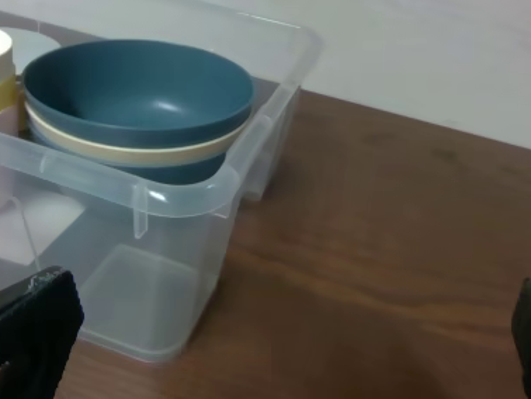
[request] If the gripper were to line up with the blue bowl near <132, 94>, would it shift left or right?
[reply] left
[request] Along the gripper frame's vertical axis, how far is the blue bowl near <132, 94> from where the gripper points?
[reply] down: 59 millimeters
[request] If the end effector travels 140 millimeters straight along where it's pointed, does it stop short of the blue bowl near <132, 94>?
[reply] yes
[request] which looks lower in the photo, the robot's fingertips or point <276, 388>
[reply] point <276, 388>
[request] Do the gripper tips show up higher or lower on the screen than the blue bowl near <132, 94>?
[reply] lower
